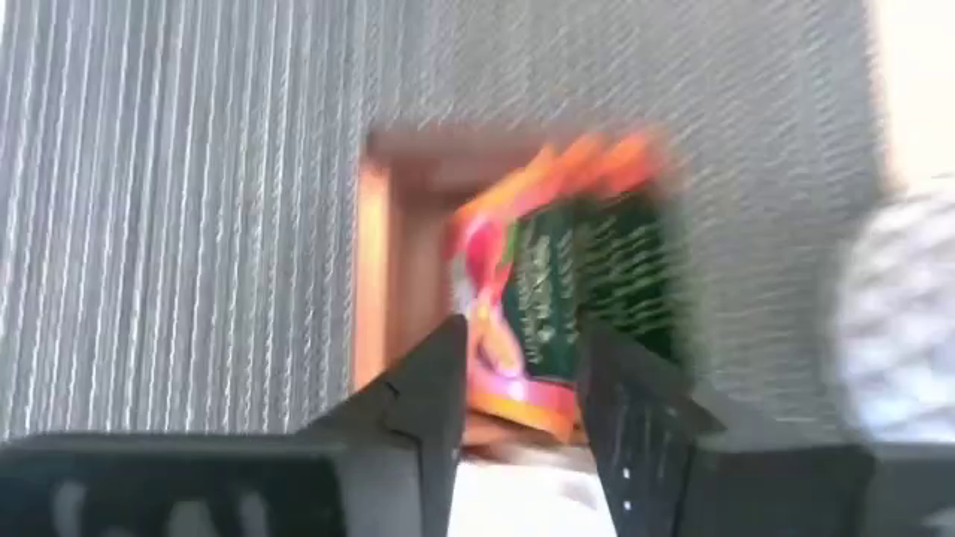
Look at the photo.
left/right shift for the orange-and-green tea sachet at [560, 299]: Right 1.1 centimetres.
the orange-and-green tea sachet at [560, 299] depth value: 12.5 centimetres.
